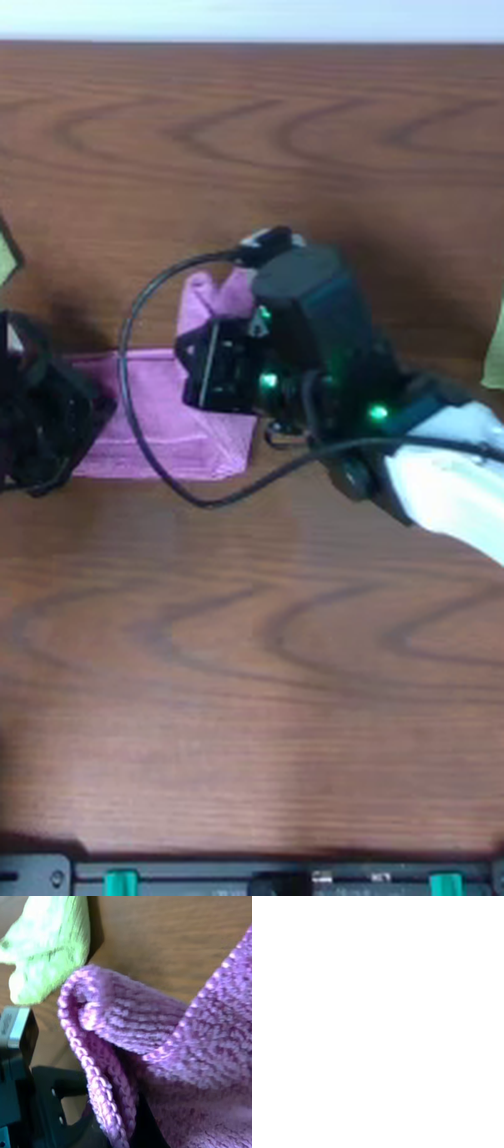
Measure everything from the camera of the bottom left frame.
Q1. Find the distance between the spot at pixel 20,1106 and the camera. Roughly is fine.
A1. 15 cm

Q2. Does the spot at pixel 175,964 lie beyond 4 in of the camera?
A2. Yes

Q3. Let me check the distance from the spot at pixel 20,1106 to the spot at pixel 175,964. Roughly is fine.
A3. 16 cm

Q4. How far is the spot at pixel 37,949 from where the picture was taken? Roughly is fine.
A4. 29 cm

